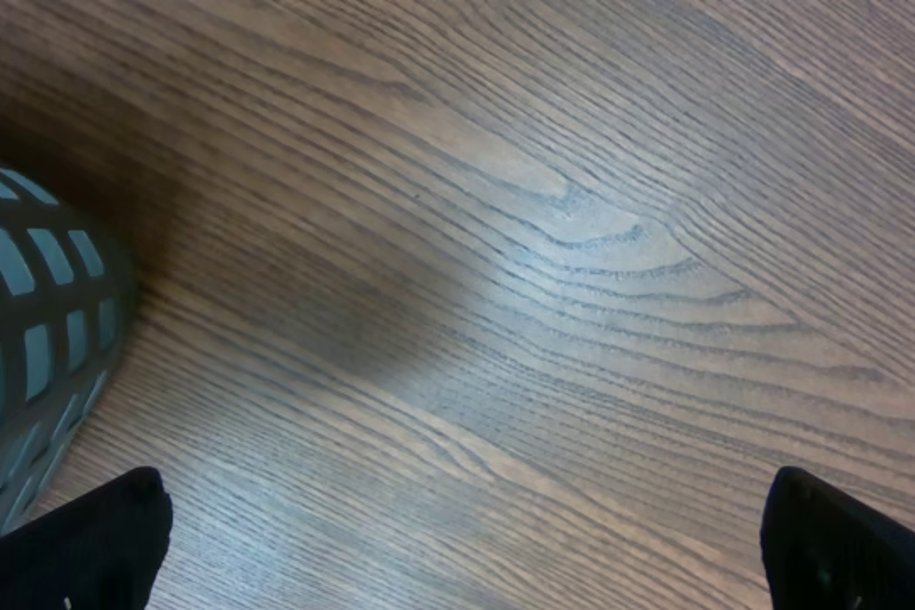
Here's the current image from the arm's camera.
How far must you still advance to be level with the grey basket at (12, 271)? Measure in cm. Round it. Leave out the unit. -> 6
Relative to my fingertips, how far to the side is the grey basket? Measure in cm. Round it. Leave out the unit. Count right as positive. -> -11
